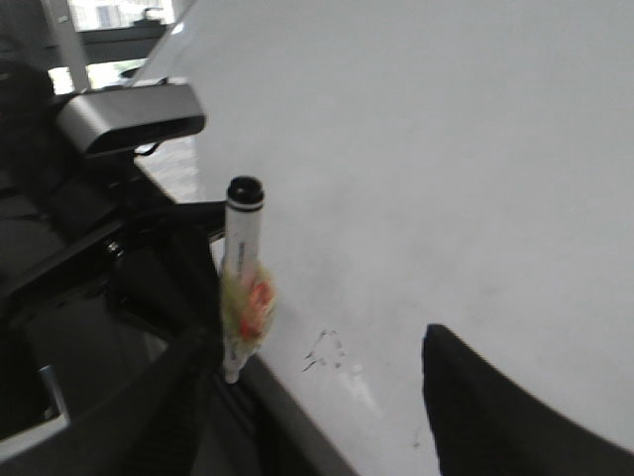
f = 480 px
Depth estimate for pixel (286, 327), please. Answer in cm. Answer in JSON. -> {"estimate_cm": 41.0}
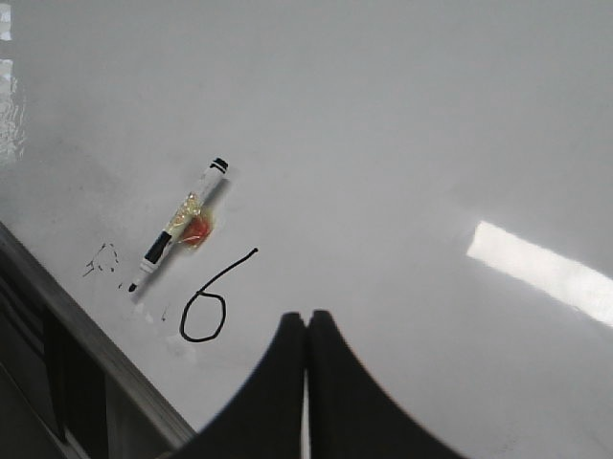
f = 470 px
Depth estimate for pixel (303, 34), please. Answer in cm. Answer in JSON. -> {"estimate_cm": 49.7}
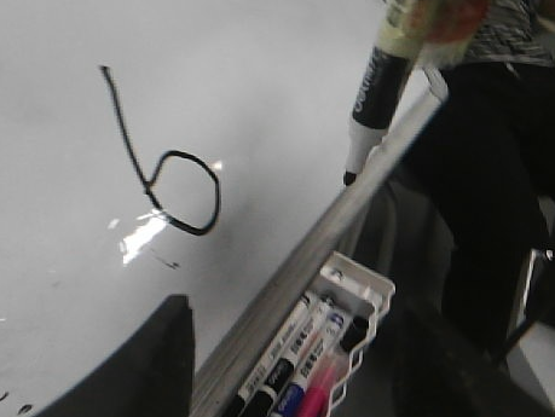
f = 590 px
Depth estimate for pixel (525, 288), please. Answer in cm. Answer in JSON. -> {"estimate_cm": 48.6}
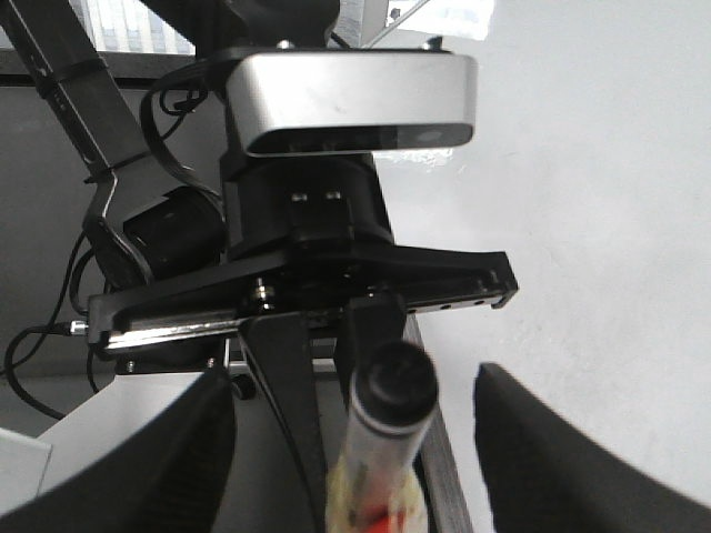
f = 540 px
Depth estimate for pixel (263, 347), please. Answer in cm. Answer in JSON. -> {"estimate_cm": 16.9}
